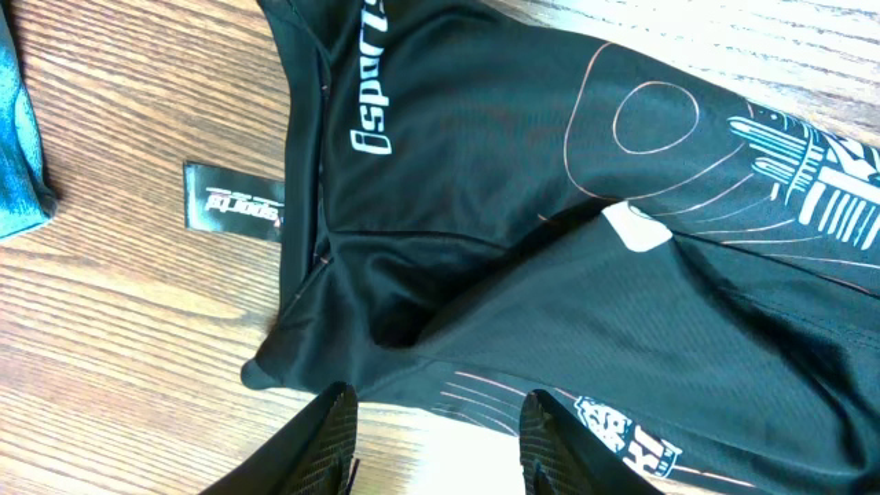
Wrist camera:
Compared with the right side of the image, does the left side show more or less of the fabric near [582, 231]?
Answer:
less
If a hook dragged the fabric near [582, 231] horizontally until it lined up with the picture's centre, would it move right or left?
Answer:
left
